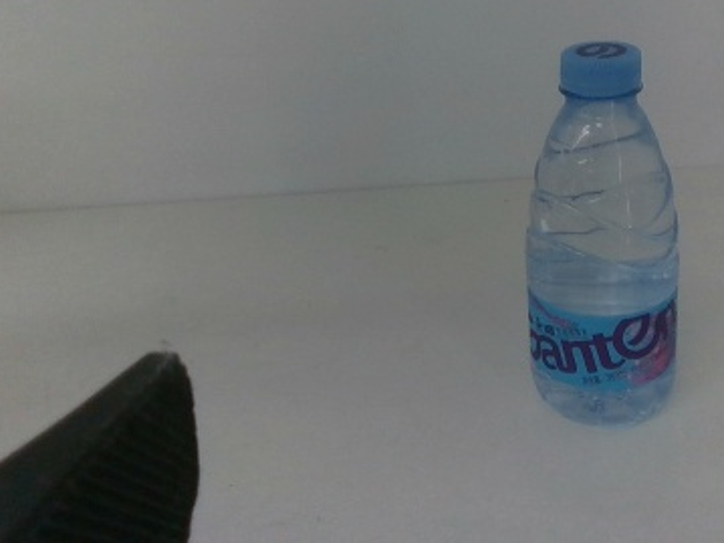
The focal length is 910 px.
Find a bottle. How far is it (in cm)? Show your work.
Location: (606, 221)
Endpoints: (602, 43), (602, 424)
Size in the image = 424 - 43 = 381 px
Actual size ≈ 16.8 cm
Depth = focal length · actual size / size in the image = 910 · 16.8 / 381 = 40.1 cm
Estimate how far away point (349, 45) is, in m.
0.62
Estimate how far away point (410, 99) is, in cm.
64.1
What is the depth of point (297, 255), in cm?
58.0
